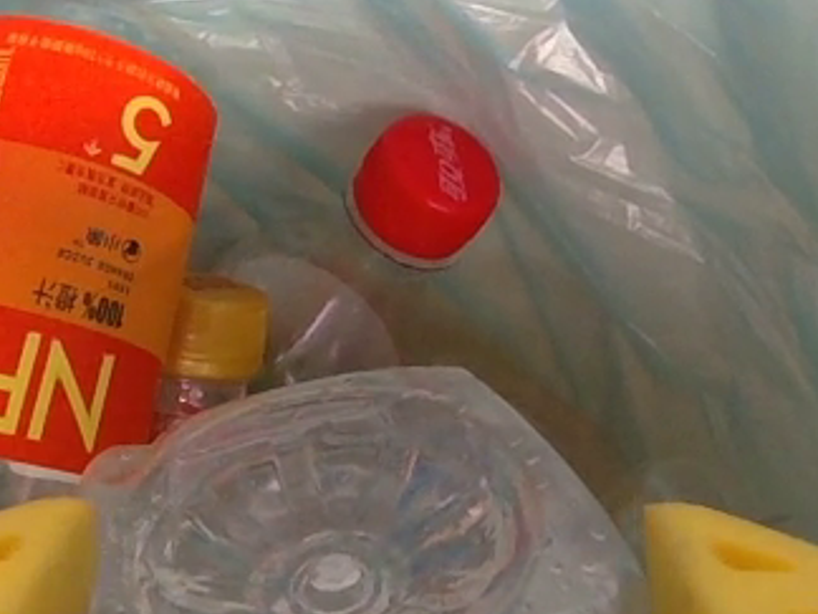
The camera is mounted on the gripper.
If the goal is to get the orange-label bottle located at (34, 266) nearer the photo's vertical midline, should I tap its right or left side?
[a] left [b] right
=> a
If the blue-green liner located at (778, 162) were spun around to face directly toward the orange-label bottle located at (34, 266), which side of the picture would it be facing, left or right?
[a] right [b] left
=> b
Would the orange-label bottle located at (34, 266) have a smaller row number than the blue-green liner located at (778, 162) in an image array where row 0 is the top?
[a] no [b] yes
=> a
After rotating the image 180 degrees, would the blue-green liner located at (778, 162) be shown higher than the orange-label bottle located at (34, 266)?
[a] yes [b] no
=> b
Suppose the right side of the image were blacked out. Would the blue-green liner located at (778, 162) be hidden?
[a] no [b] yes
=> b
